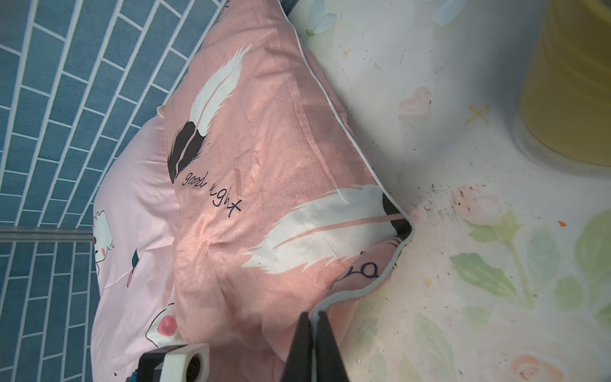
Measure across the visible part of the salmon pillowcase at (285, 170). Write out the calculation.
True size ~ 30.1 cm
Endpoints: (175, 237), (351, 132)
Size in the image = sqrt((351 - 175)**2 + (237 - 132)**2) = 205 px
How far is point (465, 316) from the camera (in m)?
0.207
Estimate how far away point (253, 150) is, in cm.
30.3
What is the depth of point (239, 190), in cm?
29.7
